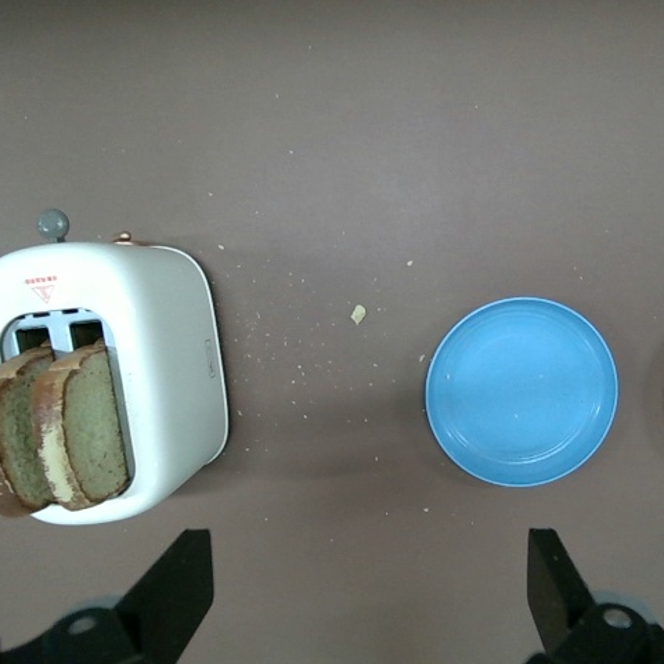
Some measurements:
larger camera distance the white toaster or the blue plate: blue plate
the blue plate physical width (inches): 7.8
